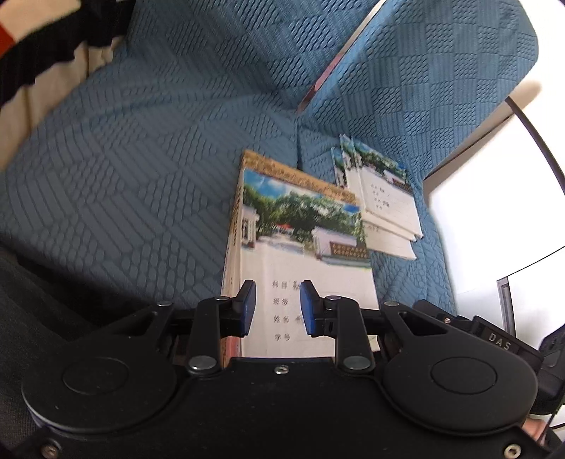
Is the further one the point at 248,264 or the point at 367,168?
the point at 367,168

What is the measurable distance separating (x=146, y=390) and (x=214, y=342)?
0.03 metres

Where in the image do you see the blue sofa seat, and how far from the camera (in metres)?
[141, 159], 0.279 metres

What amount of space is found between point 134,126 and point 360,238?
32.9 centimetres

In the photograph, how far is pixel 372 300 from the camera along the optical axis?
0.987ft

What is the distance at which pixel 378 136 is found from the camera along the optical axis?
534mm

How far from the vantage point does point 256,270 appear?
242mm

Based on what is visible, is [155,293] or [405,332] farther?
[155,293]

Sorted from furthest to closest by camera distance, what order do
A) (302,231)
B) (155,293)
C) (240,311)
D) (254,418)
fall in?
(302,231) → (155,293) → (240,311) → (254,418)

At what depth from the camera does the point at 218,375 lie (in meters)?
0.06

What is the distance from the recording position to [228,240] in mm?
283

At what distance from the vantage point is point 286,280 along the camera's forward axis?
9.94 inches

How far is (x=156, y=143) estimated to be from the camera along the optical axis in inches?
11.76

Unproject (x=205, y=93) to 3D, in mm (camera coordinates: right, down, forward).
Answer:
(-117, -207, 379)

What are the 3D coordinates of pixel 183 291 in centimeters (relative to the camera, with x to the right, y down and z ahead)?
(-9.1, 6.5, 23.8)

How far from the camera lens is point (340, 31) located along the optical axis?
1.125 feet

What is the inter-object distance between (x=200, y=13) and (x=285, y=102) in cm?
23.5

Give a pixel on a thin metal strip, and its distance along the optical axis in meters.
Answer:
(352, 39), 0.348 meters

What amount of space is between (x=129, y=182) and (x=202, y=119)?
0.488 feet
